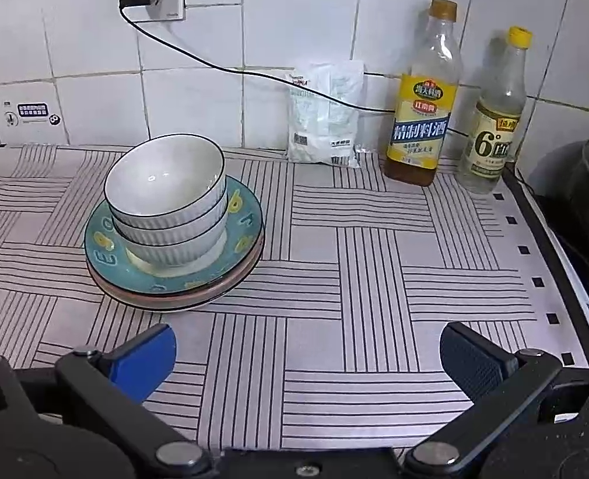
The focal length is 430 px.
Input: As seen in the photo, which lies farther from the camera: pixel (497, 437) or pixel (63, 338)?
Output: Pixel (63, 338)
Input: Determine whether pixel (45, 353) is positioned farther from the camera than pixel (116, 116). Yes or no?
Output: No
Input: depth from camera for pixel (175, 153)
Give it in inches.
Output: 17.2 in
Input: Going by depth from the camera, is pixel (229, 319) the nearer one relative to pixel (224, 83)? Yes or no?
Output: Yes
